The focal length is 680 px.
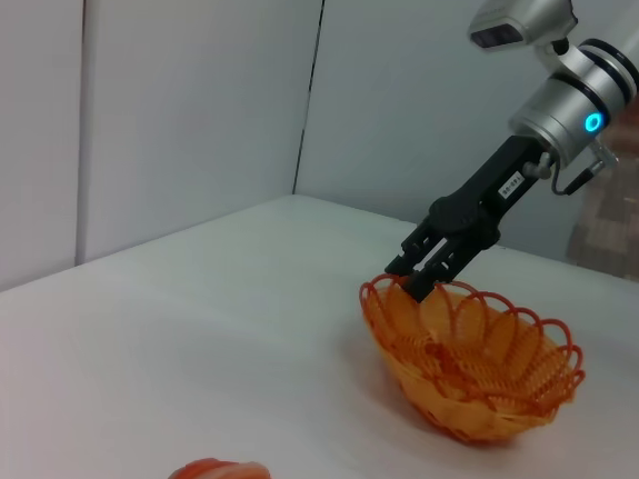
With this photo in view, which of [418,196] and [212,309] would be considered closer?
[212,309]

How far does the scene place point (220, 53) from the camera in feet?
2.21

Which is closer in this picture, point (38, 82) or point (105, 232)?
point (38, 82)

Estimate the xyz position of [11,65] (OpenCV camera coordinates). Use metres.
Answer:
(-0.202, -0.115, 0.450)

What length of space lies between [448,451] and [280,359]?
135 mm

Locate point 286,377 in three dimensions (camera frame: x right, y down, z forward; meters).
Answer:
(-0.023, 0.093, 0.458)

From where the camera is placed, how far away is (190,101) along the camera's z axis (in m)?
0.65

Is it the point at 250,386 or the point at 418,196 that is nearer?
the point at 250,386

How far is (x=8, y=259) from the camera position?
501mm

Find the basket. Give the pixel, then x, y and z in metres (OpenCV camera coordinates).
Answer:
(472, 360), at (0.111, 0.088, 0.491)

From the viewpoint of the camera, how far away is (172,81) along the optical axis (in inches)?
24.24

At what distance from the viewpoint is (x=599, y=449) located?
43.3 cm

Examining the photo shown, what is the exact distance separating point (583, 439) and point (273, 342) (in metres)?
0.22

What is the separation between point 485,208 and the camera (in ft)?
1.61

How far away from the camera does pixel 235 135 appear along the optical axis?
74.9 cm

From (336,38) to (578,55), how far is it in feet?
1.51

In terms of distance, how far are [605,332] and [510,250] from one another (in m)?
0.23

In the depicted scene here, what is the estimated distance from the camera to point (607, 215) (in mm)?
2905
